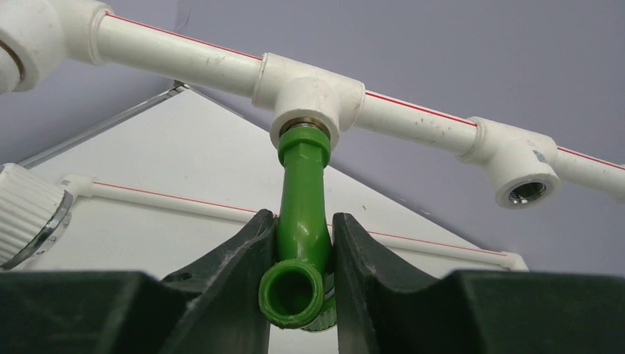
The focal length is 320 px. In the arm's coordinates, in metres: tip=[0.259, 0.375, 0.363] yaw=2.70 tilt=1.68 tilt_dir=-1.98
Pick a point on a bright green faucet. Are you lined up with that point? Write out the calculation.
Bright green faucet: at (302, 200)
Where the gripper would land if lowered vertically: (304, 214)
Offset right in the picture ≈ -0.006 m
Offset up in the picture ≈ -0.007 m (measured in the arm's xy plane; from this camera angle, the point appears above the landing spot)
Picture right, in the arm's axes = (cos(yaw), sin(yaw)) = (cos(2.70), sin(2.70)) = (-0.904, 0.427)
Picture up, in the arm's axes = (-sin(yaw), cos(yaw)) = (-0.427, -0.904)
Move = offset right × picture right + offset up × picture up = -0.006 × (-0.904, 0.427) + (-0.007) × (-0.427, -0.904) = (0.008, 0.004) m
New position = tip + move = (0.259, 0.375) + (0.008, 0.004) = (0.267, 0.379) m
Length of the move = √(0.008² + 0.004²) = 0.009 m
Lined up (within 0.02 m)? 0.009 < 0.02, so yes
